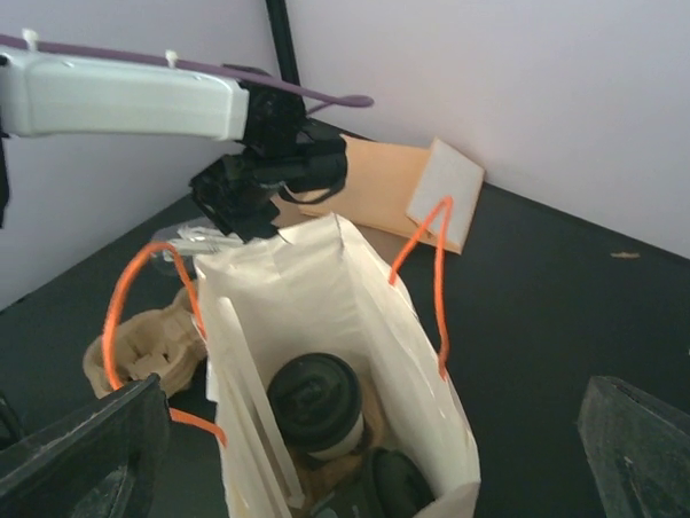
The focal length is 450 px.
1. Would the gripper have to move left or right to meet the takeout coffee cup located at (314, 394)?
left
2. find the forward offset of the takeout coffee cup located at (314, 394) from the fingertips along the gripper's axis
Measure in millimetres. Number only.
226
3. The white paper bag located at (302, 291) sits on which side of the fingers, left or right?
left
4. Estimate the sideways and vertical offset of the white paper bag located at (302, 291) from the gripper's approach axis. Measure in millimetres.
left 59, down 131
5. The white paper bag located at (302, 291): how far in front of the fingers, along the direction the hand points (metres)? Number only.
0.253
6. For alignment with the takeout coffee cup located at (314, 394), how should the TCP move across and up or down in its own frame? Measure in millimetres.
left 49, down 221
